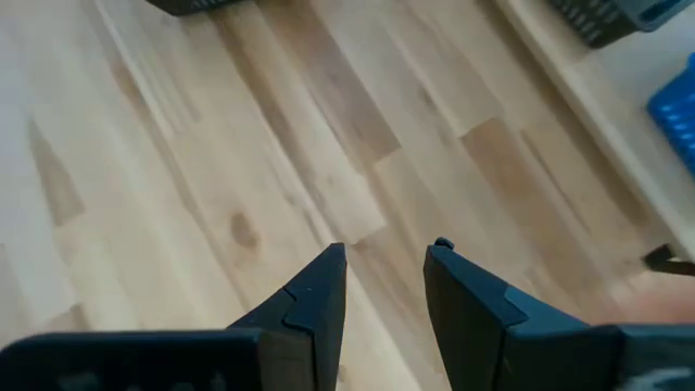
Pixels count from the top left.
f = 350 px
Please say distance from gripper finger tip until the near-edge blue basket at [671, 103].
roughly 0.247m
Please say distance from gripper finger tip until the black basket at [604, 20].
roughly 0.225m
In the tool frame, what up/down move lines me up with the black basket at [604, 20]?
up by 0.083m
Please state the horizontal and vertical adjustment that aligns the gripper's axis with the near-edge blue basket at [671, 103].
right by 0.199m and up by 0.032m
